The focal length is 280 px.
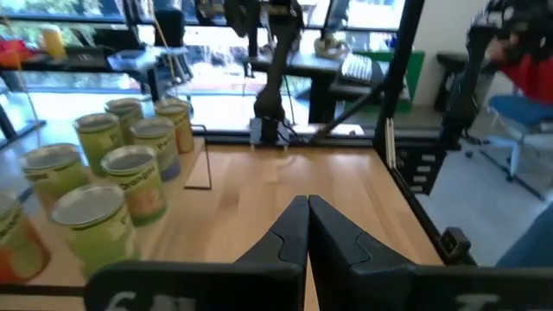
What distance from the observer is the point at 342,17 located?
4.784 feet

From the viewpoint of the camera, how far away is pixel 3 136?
2238 millimetres

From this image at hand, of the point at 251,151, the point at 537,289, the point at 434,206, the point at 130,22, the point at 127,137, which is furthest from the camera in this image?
the point at 130,22

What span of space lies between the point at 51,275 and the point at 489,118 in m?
3.95

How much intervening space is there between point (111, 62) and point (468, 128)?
2062 millimetres

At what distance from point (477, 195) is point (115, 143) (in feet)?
8.08

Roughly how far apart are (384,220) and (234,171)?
412 millimetres

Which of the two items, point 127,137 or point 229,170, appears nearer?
point 127,137

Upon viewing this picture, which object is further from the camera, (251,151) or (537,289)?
(251,151)

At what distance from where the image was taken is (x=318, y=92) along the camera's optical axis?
50.87 inches

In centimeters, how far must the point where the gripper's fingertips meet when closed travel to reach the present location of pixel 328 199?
61.5

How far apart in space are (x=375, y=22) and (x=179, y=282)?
3860 millimetres

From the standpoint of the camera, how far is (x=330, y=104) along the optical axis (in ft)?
4.29

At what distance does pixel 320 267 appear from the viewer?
8.3 cm

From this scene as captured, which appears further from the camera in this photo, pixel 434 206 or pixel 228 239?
pixel 434 206

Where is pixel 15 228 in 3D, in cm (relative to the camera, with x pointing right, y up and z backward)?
(-28.5, -7.6, -29.9)

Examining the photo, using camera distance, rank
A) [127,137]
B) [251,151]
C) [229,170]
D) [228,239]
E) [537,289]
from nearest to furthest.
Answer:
[537,289] → [127,137] → [228,239] → [229,170] → [251,151]

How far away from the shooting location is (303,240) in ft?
0.23

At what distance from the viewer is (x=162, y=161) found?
473 mm

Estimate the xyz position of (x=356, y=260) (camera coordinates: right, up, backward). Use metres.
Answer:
(0.016, -0.022, -0.059)

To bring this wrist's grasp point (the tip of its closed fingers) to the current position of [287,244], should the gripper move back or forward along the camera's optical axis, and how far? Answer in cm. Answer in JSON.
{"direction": "back", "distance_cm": 4.3}

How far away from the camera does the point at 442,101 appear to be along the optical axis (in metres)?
3.60

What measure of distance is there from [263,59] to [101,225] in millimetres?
877

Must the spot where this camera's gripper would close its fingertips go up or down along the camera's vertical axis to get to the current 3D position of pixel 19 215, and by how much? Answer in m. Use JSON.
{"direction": "down", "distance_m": 0.044}

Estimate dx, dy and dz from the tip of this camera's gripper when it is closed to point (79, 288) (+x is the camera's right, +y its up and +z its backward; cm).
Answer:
(-24.2, -13.3, -21.2)

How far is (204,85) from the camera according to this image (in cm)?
339.8

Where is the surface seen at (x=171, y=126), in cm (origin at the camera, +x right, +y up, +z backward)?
(-18.2, 5.4, -47.3)
